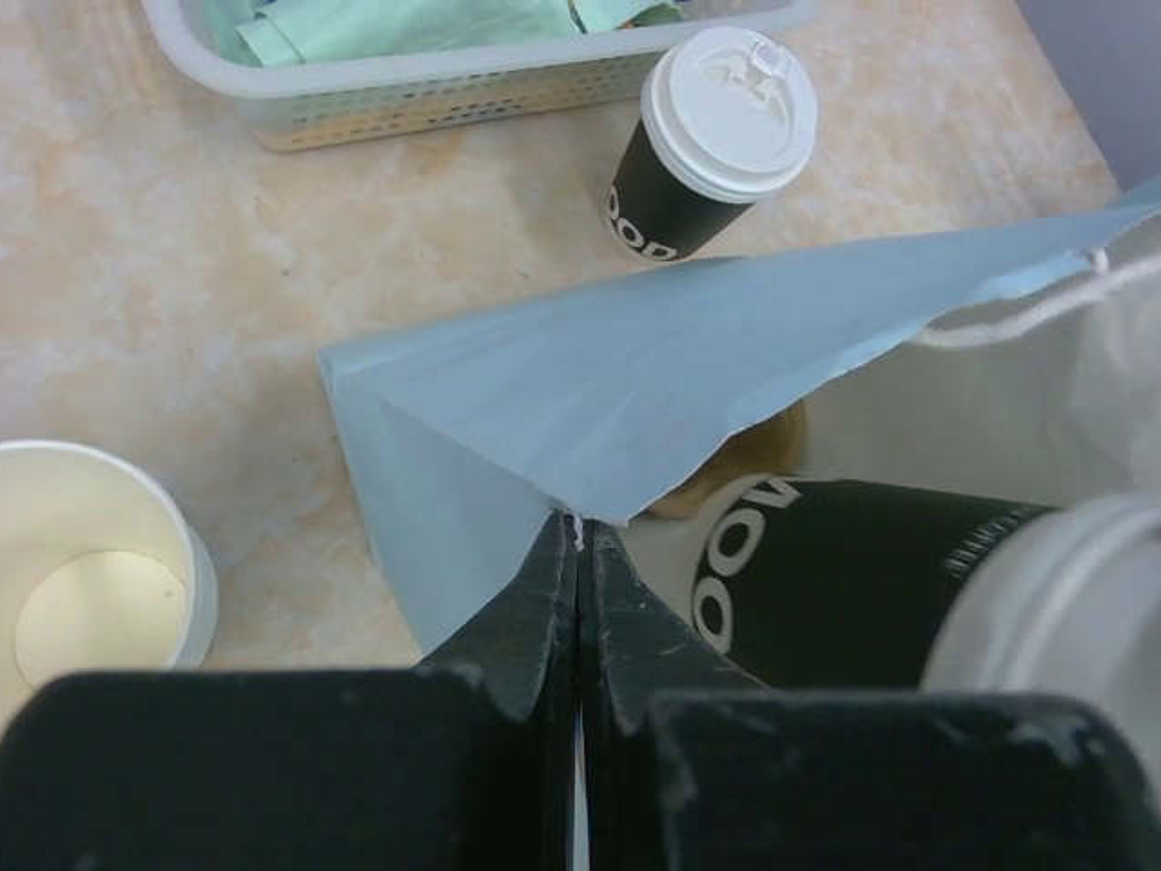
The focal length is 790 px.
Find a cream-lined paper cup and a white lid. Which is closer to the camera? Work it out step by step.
Cream-lined paper cup: at (20, 572), depth ≈ 27.6 cm
White lid: at (730, 104), depth ≈ 37.7 cm
Comparison: 27.6 < 37.7
Answer: cream-lined paper cup
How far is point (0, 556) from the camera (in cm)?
25.9
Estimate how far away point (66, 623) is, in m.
0.293
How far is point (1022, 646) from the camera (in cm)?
12.9
